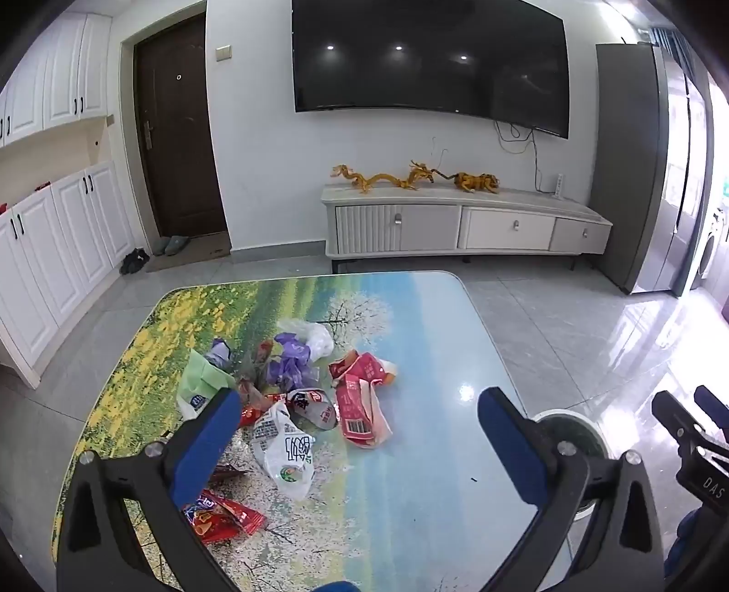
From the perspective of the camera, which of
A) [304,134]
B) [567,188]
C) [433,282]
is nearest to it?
[433,282]

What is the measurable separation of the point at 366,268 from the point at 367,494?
121.6cm

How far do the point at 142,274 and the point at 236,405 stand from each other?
97.18 inches

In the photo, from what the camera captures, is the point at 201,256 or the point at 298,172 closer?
the point at 298,172

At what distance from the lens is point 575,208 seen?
4.266 feet

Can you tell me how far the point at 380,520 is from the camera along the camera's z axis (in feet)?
0.610

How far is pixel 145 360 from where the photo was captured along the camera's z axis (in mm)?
383

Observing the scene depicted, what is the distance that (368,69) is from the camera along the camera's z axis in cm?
102.1

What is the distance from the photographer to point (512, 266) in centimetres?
151.0

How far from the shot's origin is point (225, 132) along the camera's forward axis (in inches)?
46.23

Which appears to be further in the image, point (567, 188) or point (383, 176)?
point (567, 188)

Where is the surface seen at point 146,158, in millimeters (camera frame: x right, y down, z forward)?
(-1828, -1193, 1619)

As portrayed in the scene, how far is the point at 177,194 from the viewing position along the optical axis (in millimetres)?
1837

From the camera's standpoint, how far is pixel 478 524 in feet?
0.550

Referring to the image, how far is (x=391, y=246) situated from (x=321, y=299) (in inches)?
33.57

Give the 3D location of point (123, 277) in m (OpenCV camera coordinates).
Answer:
(-1.958, -0.173, 1.659)

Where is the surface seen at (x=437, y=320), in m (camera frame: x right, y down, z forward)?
(0.110, 0.037, 0.416)

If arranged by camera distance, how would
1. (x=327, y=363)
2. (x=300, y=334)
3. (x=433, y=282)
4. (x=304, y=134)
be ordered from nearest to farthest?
(x=327, y=363) → (x=300, y=334) → (x=433, y=282) → (x=304, y=134)

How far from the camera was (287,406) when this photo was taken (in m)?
0.290

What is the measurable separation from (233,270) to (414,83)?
4.915ft

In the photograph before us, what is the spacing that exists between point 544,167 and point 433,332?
5.541ft

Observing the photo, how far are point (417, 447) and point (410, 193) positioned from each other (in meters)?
1.176

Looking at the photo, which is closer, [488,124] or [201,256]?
[488,124]
